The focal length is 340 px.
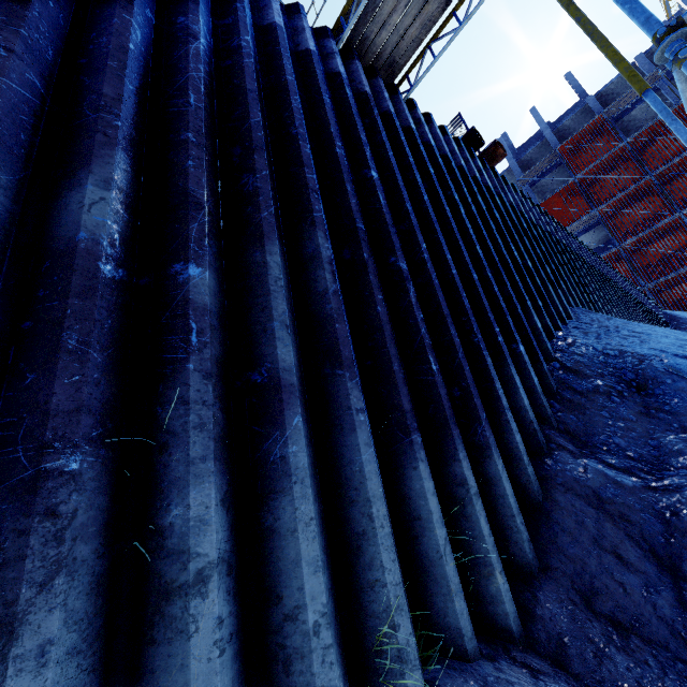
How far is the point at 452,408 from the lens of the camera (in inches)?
124

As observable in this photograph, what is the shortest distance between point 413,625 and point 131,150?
10.9 feet

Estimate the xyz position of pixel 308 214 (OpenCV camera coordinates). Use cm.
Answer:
(-30, -110, 292)

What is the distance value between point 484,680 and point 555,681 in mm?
463

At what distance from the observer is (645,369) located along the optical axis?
14.5 feet

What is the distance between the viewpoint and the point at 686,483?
9.71 feet

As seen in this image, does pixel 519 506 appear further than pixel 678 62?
Yes

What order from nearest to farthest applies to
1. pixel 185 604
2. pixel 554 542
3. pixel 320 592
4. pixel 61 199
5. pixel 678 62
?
pixel 185 604
pixel 320 592
pixel 61 199
pixel 678 62
pixel 554 542

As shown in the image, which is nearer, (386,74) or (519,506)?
(519,506)

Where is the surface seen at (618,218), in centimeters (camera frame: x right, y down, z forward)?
(2278, -1035, 2842)

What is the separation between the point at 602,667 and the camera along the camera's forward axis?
6.70 feet

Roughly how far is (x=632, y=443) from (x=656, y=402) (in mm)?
834

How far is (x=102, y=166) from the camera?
189 centimetres

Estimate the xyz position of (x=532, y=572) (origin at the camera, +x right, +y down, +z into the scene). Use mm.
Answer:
(1451, 1755, 2631)

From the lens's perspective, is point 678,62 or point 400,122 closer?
point 678,62

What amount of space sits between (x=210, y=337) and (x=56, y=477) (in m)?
0.86

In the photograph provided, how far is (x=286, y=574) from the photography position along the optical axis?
1.61 m

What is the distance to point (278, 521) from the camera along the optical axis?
1701mm

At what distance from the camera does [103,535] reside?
4.34 ft

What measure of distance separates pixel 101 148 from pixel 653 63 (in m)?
47.9

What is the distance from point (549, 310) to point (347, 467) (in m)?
5.47

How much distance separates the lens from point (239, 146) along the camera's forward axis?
9.27 feet

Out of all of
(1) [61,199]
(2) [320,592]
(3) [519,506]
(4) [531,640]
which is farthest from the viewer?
(3) [519,506]
